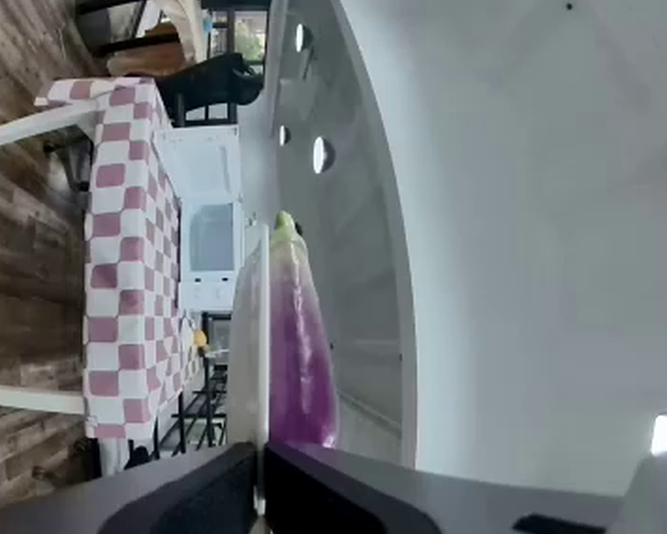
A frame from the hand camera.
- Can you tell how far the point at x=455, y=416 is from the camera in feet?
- Roughly 6.3 ft.
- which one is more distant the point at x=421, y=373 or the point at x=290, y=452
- That's the point at x=421, y=373.
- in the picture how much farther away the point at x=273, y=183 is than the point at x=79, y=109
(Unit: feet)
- 18.5 ft behind.
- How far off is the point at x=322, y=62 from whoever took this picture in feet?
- Around 16.7 ft.
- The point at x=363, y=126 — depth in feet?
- Roughly 15.4 ft from the viewpoint.
